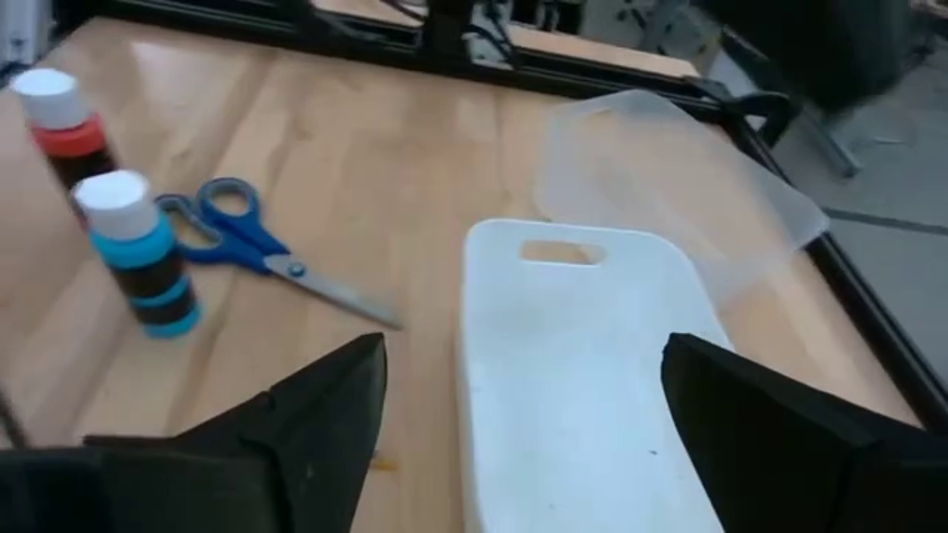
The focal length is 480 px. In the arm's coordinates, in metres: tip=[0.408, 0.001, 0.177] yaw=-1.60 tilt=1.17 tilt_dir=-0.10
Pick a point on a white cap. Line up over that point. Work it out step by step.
White cap: at (45, 86)
Spot straight below the gripper: below the image
Gap right in the image ≈ -0.234 m
Gap up in the image ≈ 0.182 m
Image right, in the arm's axes = (cos(yaw), sin(yaw)) = (cos(-1.60), sin(-1.60)) = (-0.029, -1.000)
Image up, in the arm's axes = (-sin(yaw), cos(yaw)) = (1.000, -0.029)
Move = gap right × image right + gap up × image up = -0.234 × (-0.029, -1.000) + 0.182 × (1.000, -0.029) = (0.189, 0.229) m
Target = tip + move = (0.408, 0.001) + (0.189, 0.229) = (0.597, 0.230) m
Length of the move = √(0.189² + 0.229²) = 0.297 m
Lined up already (within 0.02 m)? 0.297 ≥ 0.02, so no
